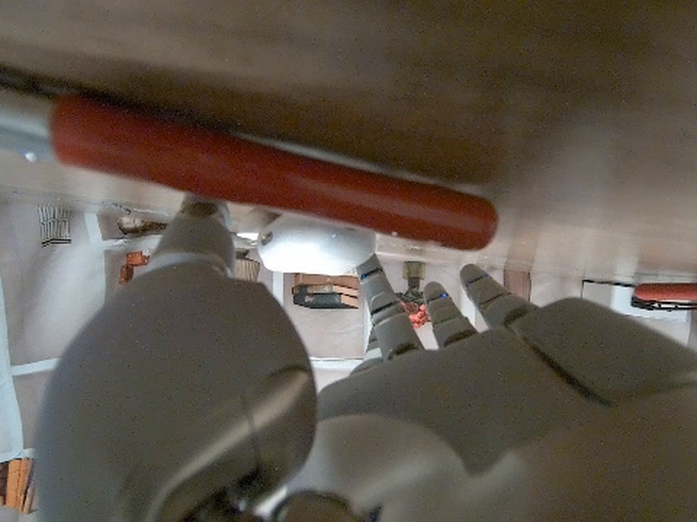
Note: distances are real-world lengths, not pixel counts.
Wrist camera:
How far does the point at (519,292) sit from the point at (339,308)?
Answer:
34.0 centimetres
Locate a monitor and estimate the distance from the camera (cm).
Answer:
I don't see the monitor anywhere in the frame.
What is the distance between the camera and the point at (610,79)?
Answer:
3.3 centimetres
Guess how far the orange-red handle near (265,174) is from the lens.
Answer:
6.0 centimetres
